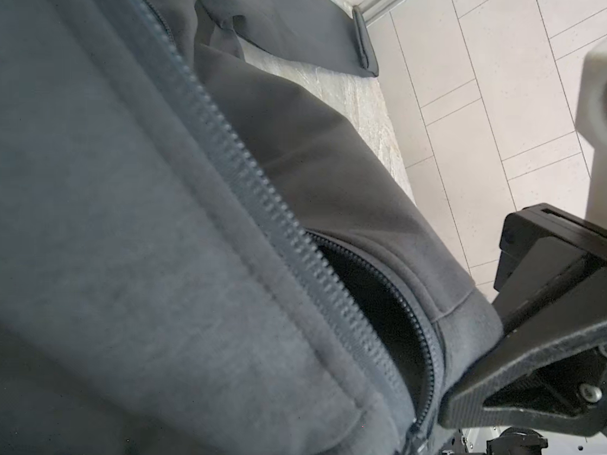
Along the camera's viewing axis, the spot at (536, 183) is 0.646 m out.
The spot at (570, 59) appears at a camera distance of 0.592 m.
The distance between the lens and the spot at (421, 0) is 0.751 m.
